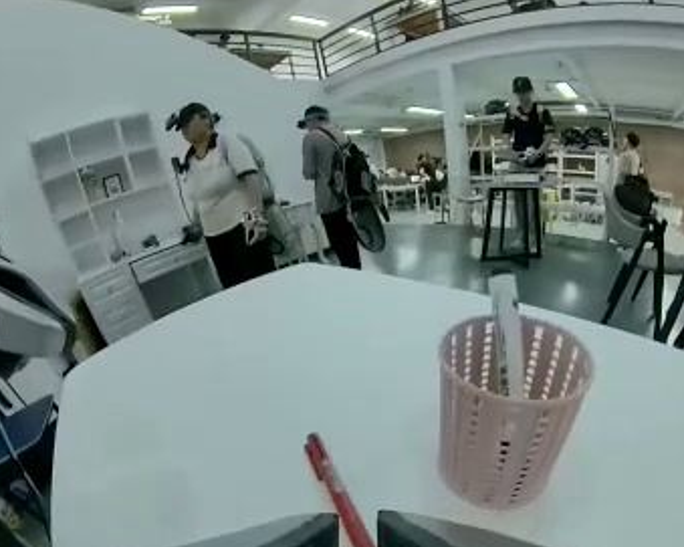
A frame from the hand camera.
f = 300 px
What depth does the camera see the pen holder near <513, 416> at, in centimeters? 11.7 cm
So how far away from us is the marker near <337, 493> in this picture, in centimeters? 16.8 cm
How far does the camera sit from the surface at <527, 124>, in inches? 102.5 in
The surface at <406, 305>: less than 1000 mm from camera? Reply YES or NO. YES
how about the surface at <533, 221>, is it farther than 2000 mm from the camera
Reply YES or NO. YES
